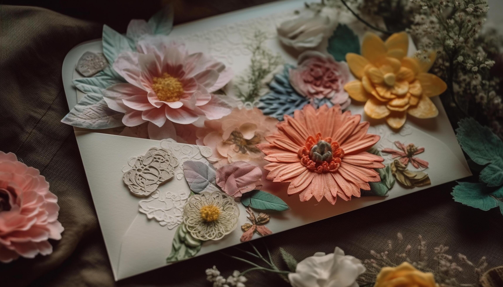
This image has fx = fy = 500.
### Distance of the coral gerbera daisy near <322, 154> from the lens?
0.271 meters.

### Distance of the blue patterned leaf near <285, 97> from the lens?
0.305 meters.

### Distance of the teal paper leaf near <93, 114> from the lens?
0.277 meters.

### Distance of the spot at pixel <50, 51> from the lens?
0.286 meters.

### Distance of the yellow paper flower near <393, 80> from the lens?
0.301 meters.

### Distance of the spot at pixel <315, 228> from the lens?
0.278 meters.

